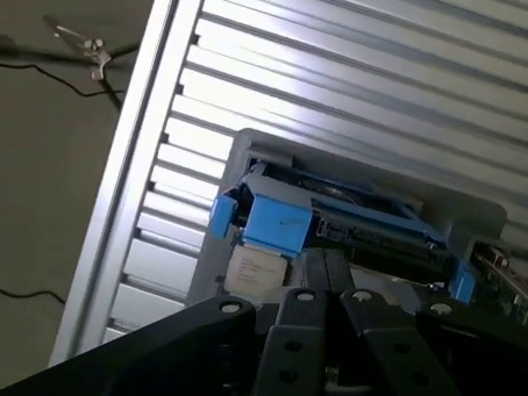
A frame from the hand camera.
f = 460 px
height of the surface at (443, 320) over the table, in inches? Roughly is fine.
roughly 10 inches
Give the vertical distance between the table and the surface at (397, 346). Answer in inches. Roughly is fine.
roughly 11 inches
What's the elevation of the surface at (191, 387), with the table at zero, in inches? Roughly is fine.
roughly 10 inches
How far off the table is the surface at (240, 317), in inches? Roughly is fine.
roughly 10 inches
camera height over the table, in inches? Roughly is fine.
roughly 14 inches
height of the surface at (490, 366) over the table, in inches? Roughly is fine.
roughly 10 inches
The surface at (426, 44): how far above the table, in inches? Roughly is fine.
roughly 0 inches
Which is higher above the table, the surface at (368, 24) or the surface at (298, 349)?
the surface at (298, 349)
